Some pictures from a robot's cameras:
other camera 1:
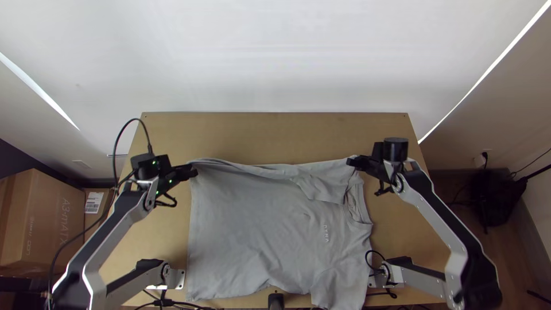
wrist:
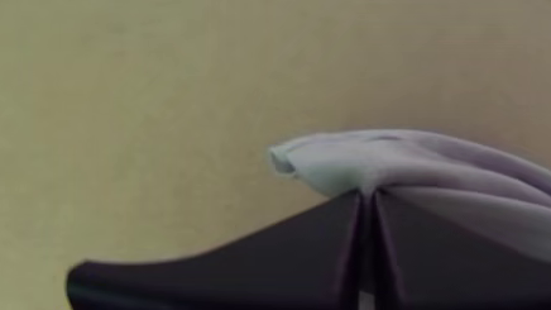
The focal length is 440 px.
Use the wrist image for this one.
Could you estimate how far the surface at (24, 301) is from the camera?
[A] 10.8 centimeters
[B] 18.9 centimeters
B
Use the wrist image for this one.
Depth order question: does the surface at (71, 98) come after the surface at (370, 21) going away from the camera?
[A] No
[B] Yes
A
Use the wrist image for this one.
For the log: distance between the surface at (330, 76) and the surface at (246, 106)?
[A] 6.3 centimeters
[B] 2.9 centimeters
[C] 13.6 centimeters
A
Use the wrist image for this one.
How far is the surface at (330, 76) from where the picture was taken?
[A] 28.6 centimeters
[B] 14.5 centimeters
A
